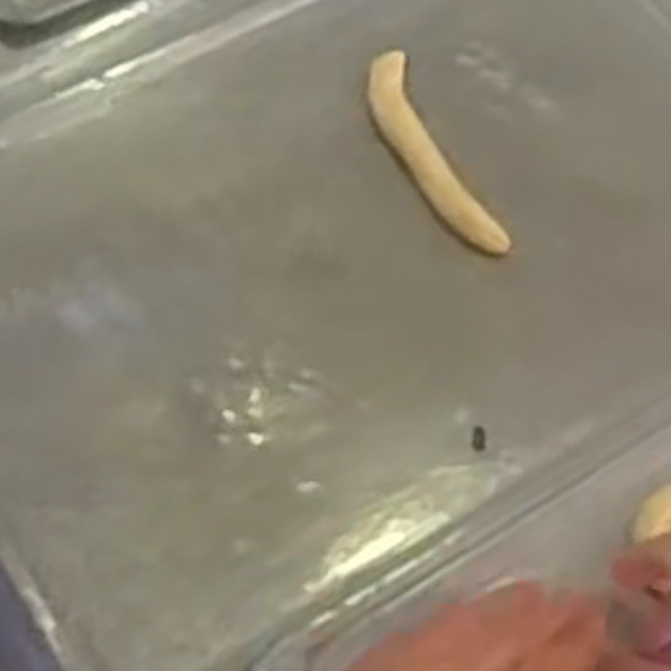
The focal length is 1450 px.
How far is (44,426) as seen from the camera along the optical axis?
2.255ft

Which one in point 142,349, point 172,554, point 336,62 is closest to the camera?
point 172,554

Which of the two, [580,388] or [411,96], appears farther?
[411,96]

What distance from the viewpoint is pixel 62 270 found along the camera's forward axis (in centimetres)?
73.2

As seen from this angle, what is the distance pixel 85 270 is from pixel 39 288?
0.025 m

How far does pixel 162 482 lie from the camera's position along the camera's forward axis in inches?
26.49

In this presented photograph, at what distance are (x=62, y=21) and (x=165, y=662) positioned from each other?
0.389 m

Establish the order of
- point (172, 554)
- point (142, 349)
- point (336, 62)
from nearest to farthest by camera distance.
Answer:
point (172, 554)
point (142, 349)
point (336, 62)

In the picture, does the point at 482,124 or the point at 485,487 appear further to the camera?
the point at 482,124

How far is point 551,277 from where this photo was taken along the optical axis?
72.4 cm

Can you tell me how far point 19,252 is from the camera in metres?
0.735

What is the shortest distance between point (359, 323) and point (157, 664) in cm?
20.0

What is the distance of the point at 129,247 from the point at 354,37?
175 mm

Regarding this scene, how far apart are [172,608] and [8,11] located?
379mm

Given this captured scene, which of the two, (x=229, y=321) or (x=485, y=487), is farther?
(x=229, y=321)

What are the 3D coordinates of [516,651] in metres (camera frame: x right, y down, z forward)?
(0.065, 0.113, 0.513)

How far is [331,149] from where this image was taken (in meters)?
0.768

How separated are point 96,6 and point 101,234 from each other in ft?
0.537

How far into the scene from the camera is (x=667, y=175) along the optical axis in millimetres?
756

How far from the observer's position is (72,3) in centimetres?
83.8

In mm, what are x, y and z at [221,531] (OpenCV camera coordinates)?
(-51, 89, 654)

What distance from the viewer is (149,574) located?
0.644m

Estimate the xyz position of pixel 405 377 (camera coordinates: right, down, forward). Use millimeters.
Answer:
(35, 21, 708)
